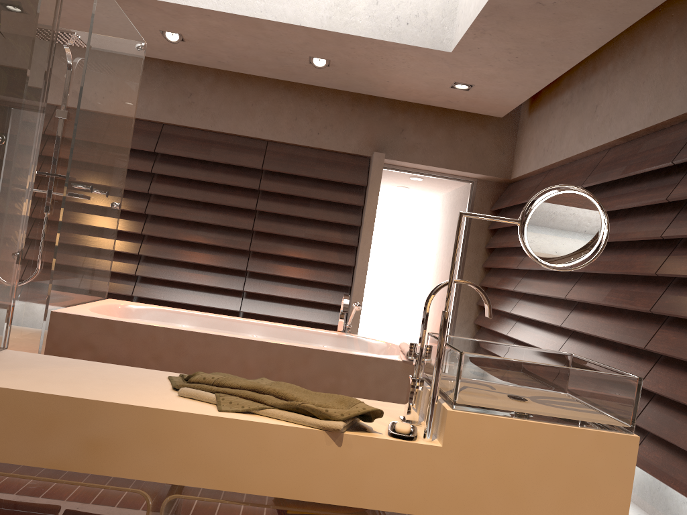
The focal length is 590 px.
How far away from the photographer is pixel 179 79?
5.50 m

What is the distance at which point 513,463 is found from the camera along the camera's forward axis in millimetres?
1268

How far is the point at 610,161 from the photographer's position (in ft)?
12.5

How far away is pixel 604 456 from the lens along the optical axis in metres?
1.28

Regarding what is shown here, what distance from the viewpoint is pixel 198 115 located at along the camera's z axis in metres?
5.51

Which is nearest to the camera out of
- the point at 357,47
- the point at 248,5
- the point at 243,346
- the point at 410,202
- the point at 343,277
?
the point at 243,346

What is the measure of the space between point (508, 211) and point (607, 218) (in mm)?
4556

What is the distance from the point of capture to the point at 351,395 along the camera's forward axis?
3106mm

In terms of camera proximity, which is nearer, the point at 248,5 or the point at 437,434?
the point at 437,434

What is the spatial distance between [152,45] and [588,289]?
3.85 meters

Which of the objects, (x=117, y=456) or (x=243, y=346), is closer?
(x=117, y=456)

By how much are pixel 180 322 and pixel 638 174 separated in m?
2.97

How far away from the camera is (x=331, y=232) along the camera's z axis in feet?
18.2

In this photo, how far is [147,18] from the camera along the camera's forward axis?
4302 mm

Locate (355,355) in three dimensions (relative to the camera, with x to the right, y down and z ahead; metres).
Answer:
(0.06, 0.51, 3.11)

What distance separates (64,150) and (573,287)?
11.4ft

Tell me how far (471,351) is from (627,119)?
273 cm

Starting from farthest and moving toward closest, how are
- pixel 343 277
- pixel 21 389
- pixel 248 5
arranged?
pixel 343 277 → pixel 248 5 → pixel 21 389

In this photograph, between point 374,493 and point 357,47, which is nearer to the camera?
point 374,493

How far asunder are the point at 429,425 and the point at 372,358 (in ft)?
6.05

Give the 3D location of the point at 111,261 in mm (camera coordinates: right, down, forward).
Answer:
(-1514, 28, 3887)

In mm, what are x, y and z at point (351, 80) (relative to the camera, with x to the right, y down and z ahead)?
(71, -1495, 5011)

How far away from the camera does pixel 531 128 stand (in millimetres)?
5355
